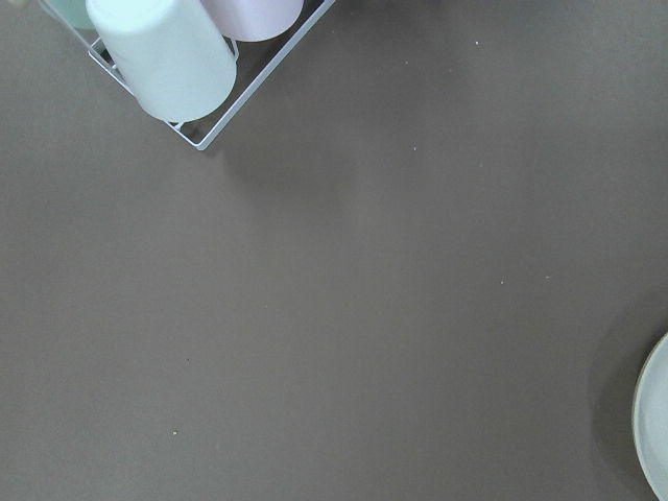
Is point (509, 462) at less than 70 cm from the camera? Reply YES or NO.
YES
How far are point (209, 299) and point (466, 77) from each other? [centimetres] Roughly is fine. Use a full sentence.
The actual distance between point (209, 299) and point (466, 77) is close to 30 cm.
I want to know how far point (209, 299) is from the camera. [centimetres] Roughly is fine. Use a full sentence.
By my estimate, point (209, 299) is 42 cm from the camera.
